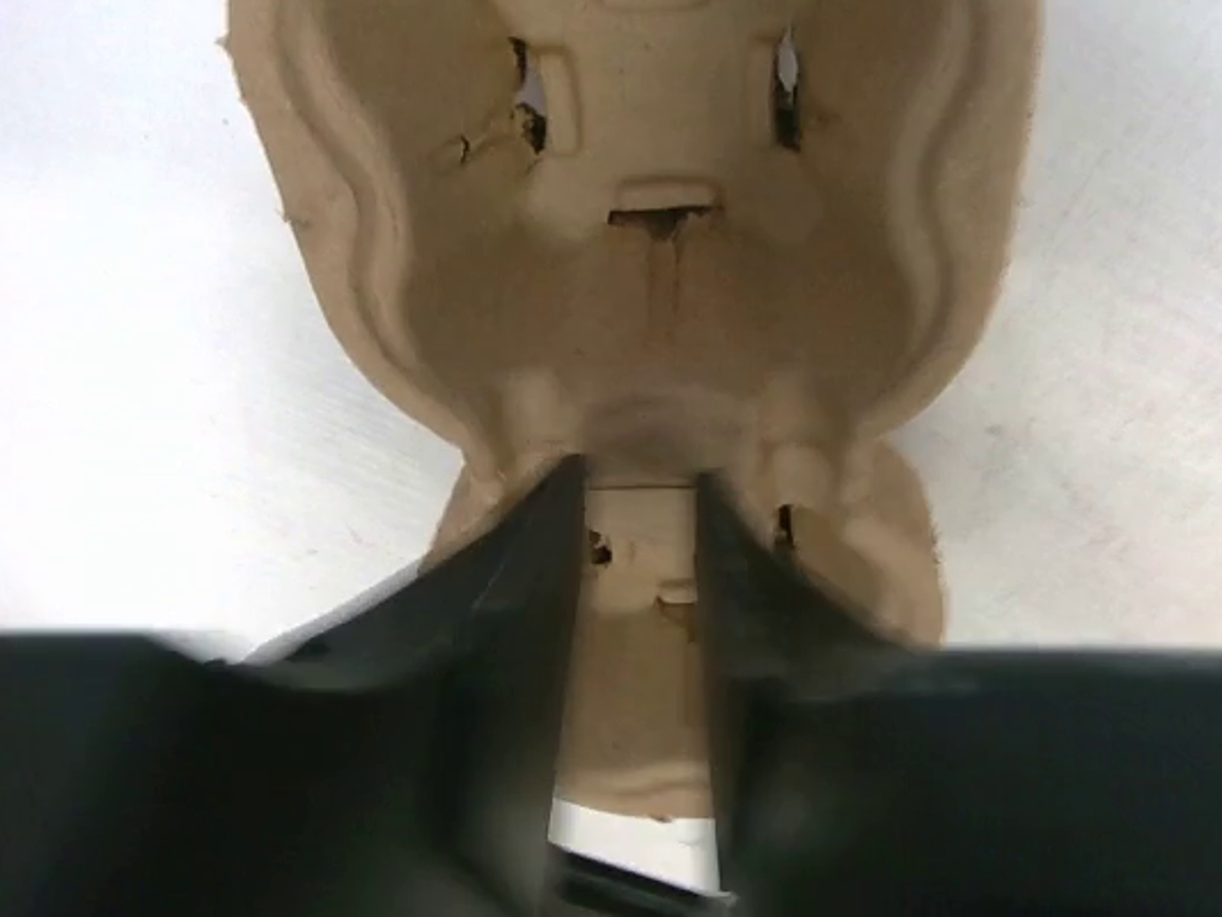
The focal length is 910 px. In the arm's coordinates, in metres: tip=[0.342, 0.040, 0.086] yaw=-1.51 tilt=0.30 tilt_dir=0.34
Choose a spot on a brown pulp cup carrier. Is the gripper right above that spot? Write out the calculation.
Brown pulp cup carrier: at (638, 108)
Where the gripper would land: (636, 480)
Offset right in the picture ~ -0.003 m
Offset up in the picture ~ 0.052 m
Picture right, in the arm's axes = (cos(yaw), sin(yaw)) = (cos(-1.51), sin(-1.51)) = (0.061, -0.998)
Picture up, in the arm's axes = (-sin(yaw), cos(yaw)) = (0.998, 0.061)
Move = offset right * picture right + offset up * picture up = -0.003 * (0.061, -0.998) + 0.052 * (0.998, 0.061) = (0.052, 0.006) m
New position = tip + move = (0.342, 0.040) + (0.052, 0.006) = (0.394, 0.046) m
Length of the move = sqrt(0.052**2 + 0.006**2) = 0.052 m
Lined up (within 0.02 m)? 0.052 >= 0.02, so no
